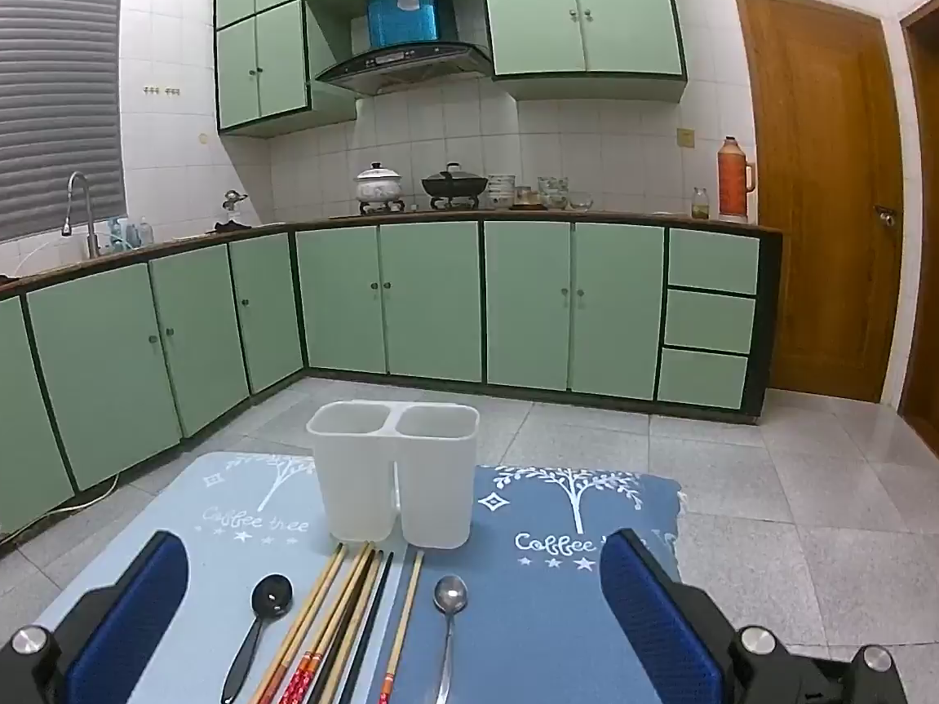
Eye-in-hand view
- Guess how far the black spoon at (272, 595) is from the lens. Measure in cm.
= 39.4
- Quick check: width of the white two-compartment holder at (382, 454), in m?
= 0.141
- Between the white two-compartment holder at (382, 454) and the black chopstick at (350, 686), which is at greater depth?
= white two-compartment holder
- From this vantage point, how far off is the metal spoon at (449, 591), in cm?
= 39.5
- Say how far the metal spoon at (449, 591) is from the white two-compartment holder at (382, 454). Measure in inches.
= 5.2
